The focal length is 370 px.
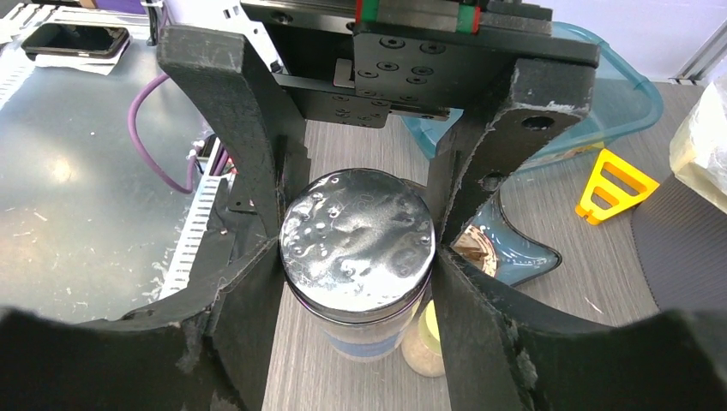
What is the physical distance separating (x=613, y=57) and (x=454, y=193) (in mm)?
612

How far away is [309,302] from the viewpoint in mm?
129

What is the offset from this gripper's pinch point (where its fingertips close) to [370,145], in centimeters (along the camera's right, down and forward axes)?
(1.1, -10.9, 40.7)

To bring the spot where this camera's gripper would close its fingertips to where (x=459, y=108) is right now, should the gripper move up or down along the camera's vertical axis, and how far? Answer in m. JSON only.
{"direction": "up", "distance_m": 0.051}

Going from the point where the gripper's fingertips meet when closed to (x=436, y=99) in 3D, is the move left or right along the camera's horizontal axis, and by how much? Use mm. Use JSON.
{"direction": "right", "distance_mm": 27}

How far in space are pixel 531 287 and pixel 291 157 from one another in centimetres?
39.5

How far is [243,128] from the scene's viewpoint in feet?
0.374

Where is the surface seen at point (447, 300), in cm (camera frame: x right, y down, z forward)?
(2.7, 3.0, 11.9)

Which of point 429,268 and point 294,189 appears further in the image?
point 294,189

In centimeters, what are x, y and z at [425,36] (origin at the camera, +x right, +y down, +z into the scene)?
(1.4, -4.0, 8.8)

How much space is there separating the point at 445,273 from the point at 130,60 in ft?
2.368

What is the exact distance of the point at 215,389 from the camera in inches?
3.13

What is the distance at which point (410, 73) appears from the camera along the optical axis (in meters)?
0.107

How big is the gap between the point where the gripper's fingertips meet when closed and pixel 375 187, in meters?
0.027

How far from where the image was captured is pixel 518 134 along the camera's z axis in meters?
0.101

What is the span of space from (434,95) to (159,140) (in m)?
0.532

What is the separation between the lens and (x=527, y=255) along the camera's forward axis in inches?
17.20

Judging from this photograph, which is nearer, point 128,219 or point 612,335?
point 612,335

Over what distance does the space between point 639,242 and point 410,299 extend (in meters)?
0.481

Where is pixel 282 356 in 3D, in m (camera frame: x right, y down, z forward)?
(-0.088, 0.159, 0.390)

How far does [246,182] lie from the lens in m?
0.137

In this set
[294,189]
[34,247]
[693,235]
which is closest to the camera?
[294,189]

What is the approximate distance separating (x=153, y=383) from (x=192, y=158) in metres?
0.509

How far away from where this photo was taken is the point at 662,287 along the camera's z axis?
42.9 centimetres

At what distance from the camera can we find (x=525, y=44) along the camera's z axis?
0.287 feet

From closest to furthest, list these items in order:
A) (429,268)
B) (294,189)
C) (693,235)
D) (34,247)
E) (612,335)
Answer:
1. (612,335)
2. (429,268)
3. (294,189)
4. (693,235)
5. (34,247)

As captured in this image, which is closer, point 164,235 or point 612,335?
point 612,335
